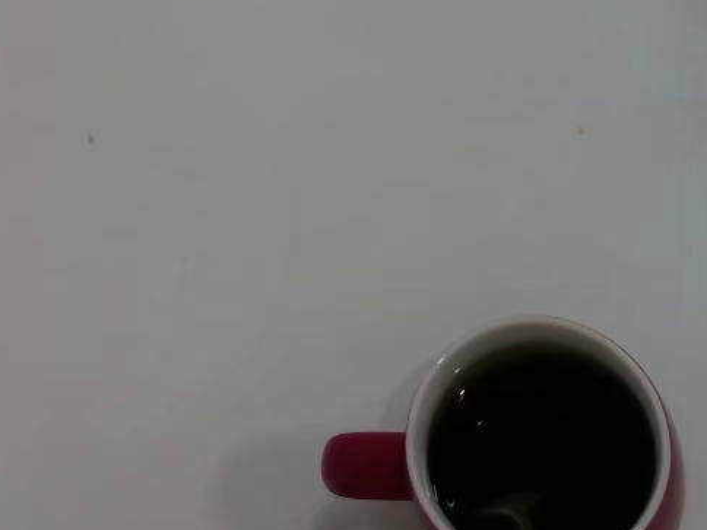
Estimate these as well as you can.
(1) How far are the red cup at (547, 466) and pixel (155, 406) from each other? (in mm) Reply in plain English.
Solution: I get 182 mm.
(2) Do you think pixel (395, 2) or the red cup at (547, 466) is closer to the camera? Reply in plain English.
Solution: Looks like the red cup at (547, 466).
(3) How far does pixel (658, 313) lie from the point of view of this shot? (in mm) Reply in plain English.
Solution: About 364 mm.
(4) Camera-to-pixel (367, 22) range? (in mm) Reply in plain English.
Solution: Somewhere near 464 mm.
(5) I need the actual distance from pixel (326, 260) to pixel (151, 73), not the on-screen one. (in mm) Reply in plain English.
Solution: Around 161 mm, point to point.
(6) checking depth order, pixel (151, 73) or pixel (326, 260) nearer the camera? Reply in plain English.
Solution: Pixel (326, 260).
